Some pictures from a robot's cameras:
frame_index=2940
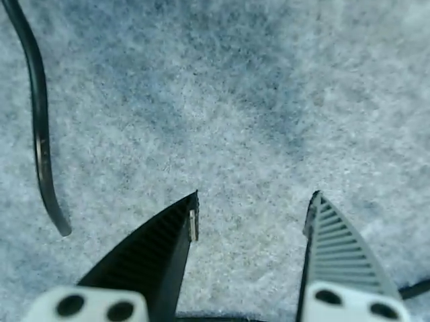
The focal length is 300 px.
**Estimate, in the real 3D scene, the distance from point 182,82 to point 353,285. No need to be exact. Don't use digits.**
Eleven centimetres.

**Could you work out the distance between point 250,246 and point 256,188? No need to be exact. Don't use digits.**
Four centimetres.

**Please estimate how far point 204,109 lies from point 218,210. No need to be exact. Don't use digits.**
Six centimetres.

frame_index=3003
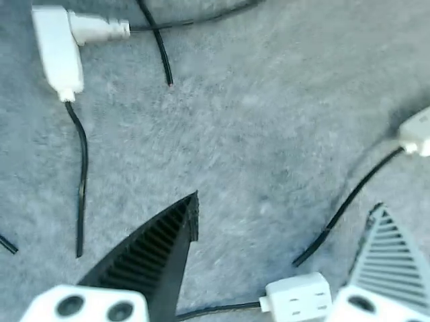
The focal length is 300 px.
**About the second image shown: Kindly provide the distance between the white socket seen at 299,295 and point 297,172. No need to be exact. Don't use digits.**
Nine centimetres.

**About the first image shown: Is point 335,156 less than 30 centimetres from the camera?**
Yes.

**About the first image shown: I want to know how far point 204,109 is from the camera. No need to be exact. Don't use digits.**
Sixteen centimetres.

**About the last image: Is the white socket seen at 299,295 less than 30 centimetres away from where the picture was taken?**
Yes.

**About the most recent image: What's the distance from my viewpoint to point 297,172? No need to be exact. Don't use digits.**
Twenty-five centimetres.

